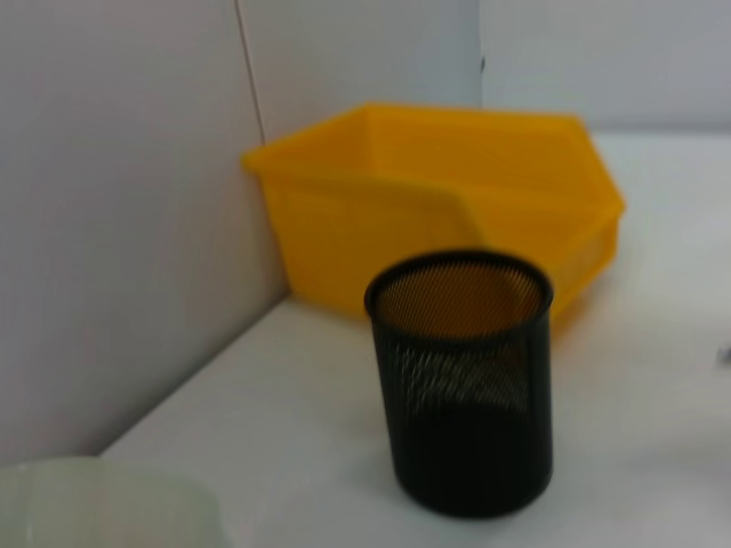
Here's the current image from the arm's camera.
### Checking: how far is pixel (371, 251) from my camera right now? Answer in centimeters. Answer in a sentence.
In this image, the depth of pixel (371, 251) is roughly 44.9 cm.

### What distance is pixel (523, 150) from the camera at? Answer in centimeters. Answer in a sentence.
From the lens, pixel (523, 150) is about 48.5 cm away.

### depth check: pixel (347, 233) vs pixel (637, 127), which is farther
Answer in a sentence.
Of pixel (347, 233) and pixel (637, 127), the more distant from the viewpoint is pixel (637, 127).

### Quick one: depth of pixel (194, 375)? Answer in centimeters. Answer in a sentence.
The camera is separated from pixel (194, 375) by 48.0 cm.

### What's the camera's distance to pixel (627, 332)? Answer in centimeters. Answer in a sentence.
The range from the camera to pixel (627, 332) is 44.0 cm.

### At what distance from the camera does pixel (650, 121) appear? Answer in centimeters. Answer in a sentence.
The estimated depth of pixel (650, 121) from the camera is 77.5 cm.

